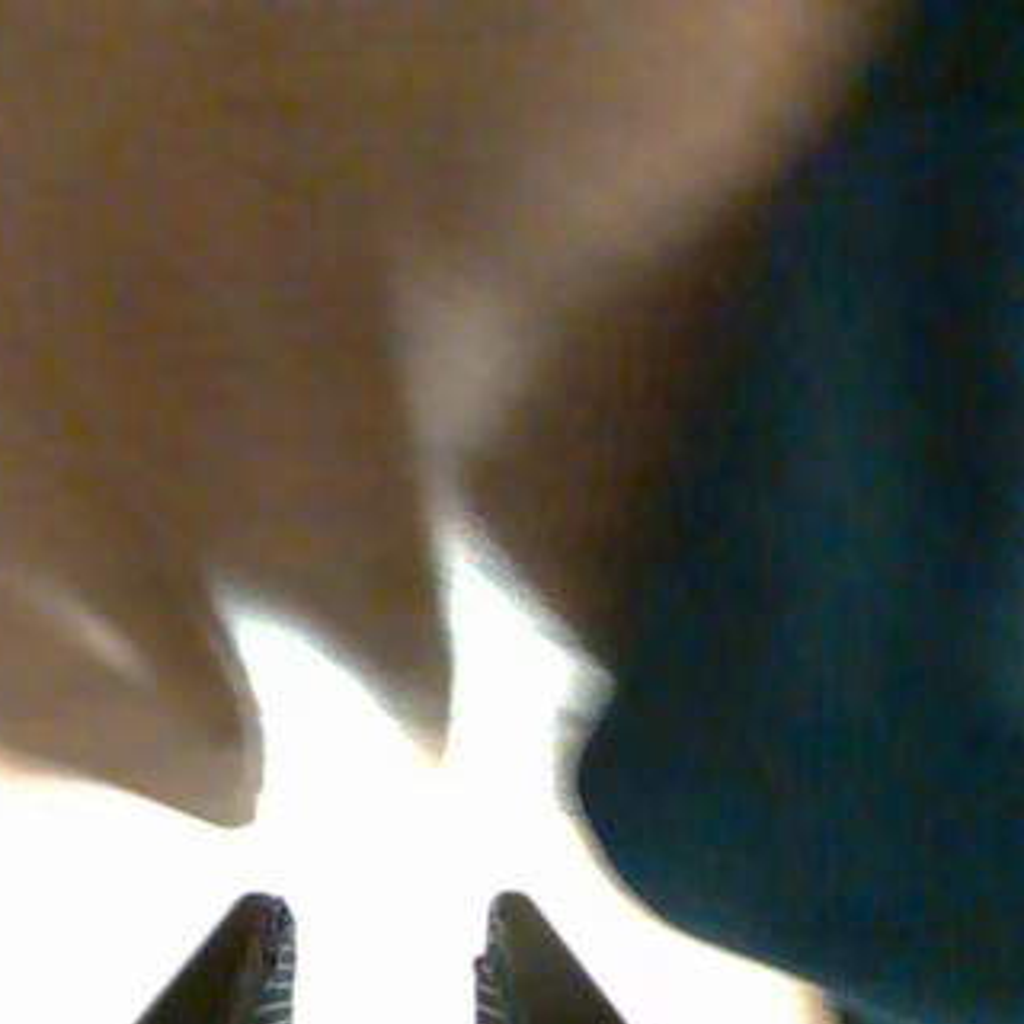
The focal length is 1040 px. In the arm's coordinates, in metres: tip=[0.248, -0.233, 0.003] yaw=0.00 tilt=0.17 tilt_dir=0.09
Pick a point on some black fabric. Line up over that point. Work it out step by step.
Black fabric: at (984, 772)
Where the gripper would land: (336, 835)
Error right in the image: about 0.072 m
Error up in the image: about 0.003 m
Image right, in the arm's axes = (cos(yaw), sin(yaw)) = (cos(0.00), sin(0.00)) = (1.000, 0.000)
Image up, in the arm's axes = (-sin(yaw), cos(yaw)) = (0.000, 1.000)
Move = error right * image right + error up * image up = 0.072 * (1.000, 0.000) + 0.003 * (0.000, 1.000) = (0.072, 0.003) m
New position = tip + move = (0.248, -0.233) + (0.072, 0.003) = (0.320, -0.230) m
Length of the move = sqrt(0.072^2 + 0.003^2) = 0.072 m
Lined up already (within 0.02 m)? 0.072 >= 0.02, so no
